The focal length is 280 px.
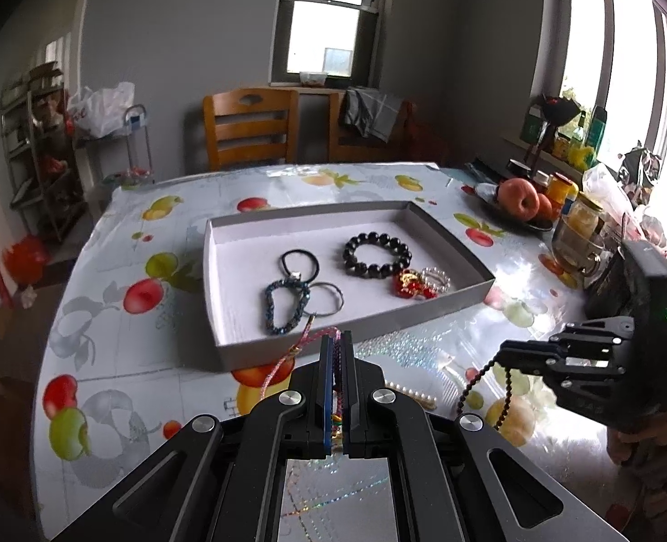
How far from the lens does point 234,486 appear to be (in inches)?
1.72

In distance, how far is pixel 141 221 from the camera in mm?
364

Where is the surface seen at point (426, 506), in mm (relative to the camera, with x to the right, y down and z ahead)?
(18, 47, 39)

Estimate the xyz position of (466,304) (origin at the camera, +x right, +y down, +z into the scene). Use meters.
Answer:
(0.147, 0.036, 0.282)

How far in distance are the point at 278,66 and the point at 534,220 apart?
48.23 inches

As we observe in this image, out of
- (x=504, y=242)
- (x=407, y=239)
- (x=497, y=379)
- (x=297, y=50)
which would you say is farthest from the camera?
(x=297, y=50)

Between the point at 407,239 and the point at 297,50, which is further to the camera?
the point at 297,50

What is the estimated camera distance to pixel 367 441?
65 mm

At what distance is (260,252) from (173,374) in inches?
6.93

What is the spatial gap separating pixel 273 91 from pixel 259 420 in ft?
4.111

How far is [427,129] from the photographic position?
45.75 inches

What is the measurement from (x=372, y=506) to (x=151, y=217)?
0.467m

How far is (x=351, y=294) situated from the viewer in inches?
11.24

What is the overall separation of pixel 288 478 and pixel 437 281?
0.261 meters

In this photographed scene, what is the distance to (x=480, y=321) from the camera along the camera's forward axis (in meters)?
0.274

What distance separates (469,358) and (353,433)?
0.212 metres

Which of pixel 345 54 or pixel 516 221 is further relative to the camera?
pixel 345 54

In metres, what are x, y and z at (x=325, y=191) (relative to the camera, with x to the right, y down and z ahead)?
(-0.014, -0.141, 0.483)

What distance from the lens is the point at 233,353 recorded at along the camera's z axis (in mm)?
187

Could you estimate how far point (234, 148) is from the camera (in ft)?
3.467

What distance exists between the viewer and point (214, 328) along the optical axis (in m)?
0.193

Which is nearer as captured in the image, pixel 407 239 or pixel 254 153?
pixel 407 239

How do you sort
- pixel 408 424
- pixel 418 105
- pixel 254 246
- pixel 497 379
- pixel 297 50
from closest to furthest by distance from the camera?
pixel 408 424 → pixel 497 379 → pixel 254 246 → pixel 297 50 → pixel 418 105
